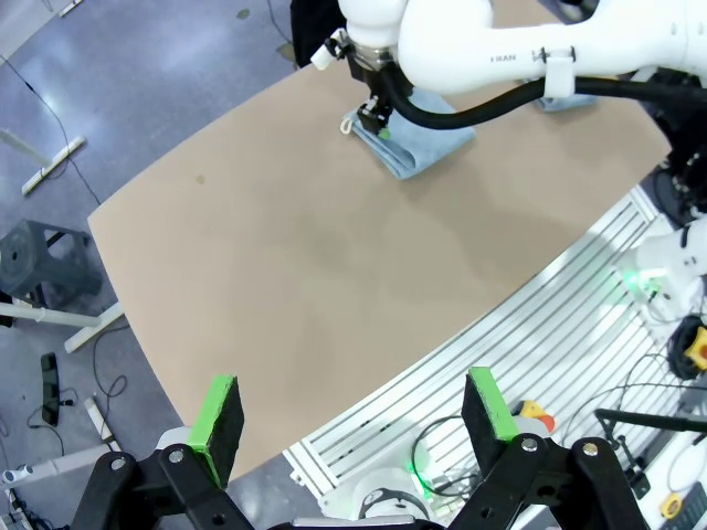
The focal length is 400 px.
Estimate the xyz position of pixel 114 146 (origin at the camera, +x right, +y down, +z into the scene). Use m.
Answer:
(-1.223, -0.651, 1.739)

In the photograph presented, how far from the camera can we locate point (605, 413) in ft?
2.159

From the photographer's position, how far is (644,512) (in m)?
0.629

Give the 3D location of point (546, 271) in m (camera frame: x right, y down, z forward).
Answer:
(0.418, -0.004, 0.797)

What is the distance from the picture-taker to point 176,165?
0.723m

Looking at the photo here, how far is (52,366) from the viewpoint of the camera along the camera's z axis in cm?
151.7

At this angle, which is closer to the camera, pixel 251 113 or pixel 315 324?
pixel 315 324

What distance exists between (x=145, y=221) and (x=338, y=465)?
613mm

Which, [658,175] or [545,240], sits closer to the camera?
[545,240]

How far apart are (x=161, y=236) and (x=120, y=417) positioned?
4.102 ft

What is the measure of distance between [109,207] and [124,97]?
155.5cm

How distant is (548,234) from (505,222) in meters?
0.088

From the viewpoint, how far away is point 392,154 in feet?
2.264

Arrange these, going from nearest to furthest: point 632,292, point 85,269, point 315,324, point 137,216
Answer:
point 315,324 < point 137,216 < point 632,292 < point 85,269

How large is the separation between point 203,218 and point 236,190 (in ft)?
0.261

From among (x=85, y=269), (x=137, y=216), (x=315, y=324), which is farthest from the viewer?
(x=85, y=269)

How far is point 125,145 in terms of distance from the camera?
173.5cm

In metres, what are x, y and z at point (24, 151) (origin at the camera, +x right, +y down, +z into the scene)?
(-1.651, -0.611, 1.465)

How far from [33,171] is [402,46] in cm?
237.7

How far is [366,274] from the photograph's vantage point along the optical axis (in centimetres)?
67.0

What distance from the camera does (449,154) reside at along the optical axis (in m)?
0.705

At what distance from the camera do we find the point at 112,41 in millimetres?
1902

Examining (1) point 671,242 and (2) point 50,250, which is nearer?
(1) point 671,242
